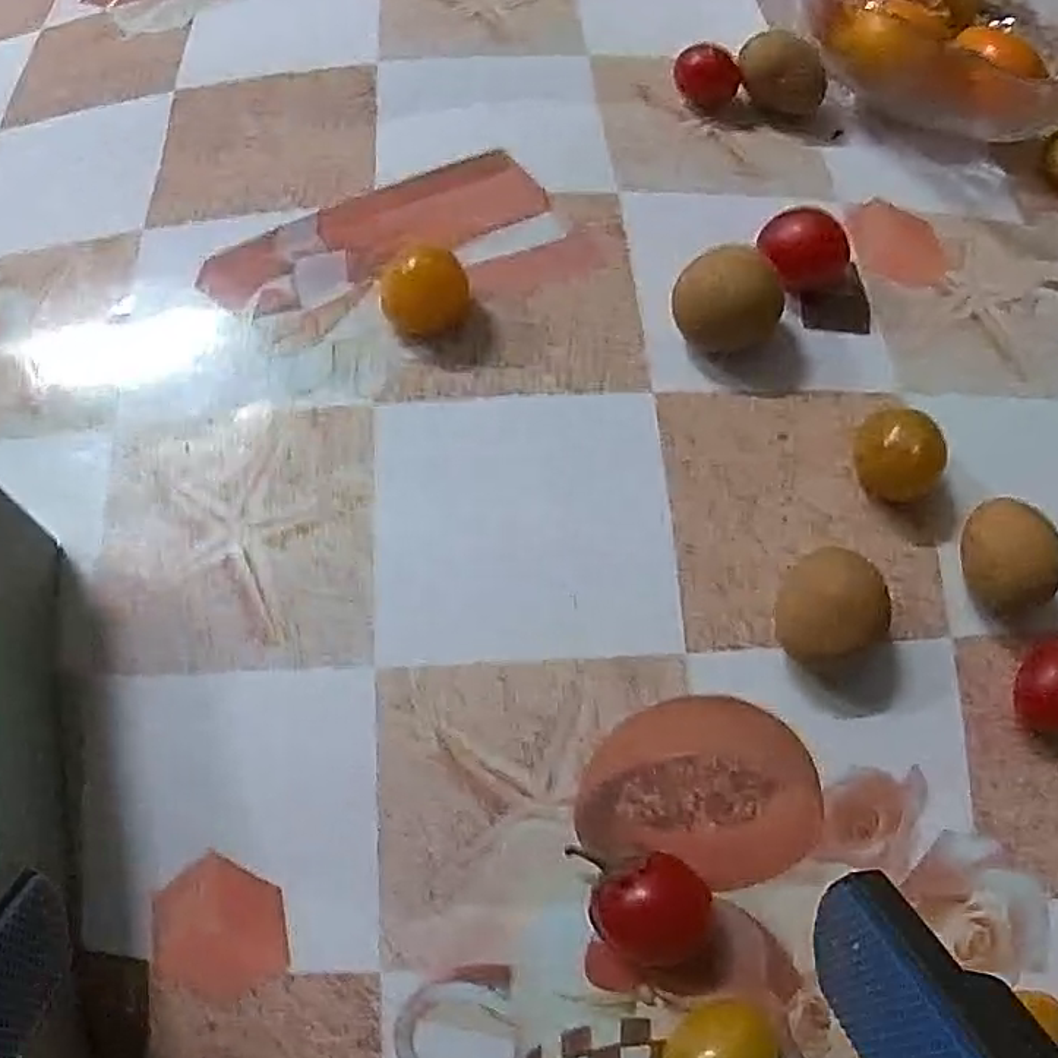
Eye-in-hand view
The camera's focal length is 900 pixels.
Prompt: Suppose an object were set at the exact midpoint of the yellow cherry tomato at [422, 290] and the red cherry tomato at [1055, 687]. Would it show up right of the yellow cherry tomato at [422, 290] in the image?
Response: yes

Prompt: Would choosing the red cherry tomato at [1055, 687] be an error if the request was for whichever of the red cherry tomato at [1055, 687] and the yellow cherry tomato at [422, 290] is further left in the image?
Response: yes

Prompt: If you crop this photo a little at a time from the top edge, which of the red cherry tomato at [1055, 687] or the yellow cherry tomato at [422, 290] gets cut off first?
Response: the yellow cherry tomato

